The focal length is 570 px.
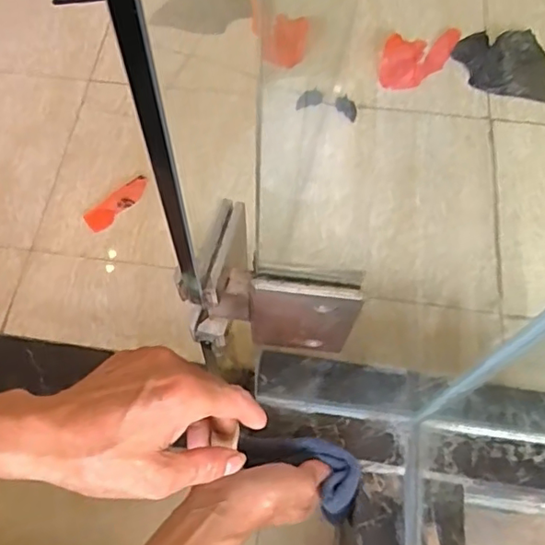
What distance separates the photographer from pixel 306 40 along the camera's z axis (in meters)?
0.867

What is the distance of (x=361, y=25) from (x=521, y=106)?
0.270 m

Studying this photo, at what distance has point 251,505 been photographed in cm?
42.4

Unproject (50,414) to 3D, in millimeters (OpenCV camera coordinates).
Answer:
(-121, 78, 302)

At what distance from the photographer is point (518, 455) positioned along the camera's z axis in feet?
1.690

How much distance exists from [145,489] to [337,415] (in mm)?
259

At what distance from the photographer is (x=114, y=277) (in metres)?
0.705

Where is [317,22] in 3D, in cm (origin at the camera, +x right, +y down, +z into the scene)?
(6.9, -39.2, 89.0)

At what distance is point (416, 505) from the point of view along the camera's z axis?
49.8 centimetres

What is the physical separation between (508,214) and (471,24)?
343 millimetres

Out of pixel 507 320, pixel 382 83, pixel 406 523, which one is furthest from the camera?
pixel 382 83

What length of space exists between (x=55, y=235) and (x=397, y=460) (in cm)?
50.0

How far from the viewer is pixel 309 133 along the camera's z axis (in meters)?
0.800

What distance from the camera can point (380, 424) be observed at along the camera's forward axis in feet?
1.723

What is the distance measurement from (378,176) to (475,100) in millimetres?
193

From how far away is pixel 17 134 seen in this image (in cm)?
80.0

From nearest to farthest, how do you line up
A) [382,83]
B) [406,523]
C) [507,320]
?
[406,523] → [507,320] → [382,83]

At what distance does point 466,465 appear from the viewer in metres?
0.513

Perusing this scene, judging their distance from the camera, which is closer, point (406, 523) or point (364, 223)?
point (406, 523)

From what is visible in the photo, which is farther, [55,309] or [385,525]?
[55,309]

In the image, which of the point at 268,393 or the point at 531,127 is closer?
the point at 268,393

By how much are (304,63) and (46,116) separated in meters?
0.387

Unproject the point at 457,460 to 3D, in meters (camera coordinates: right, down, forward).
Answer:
(0.161, 0.166, 0.515)
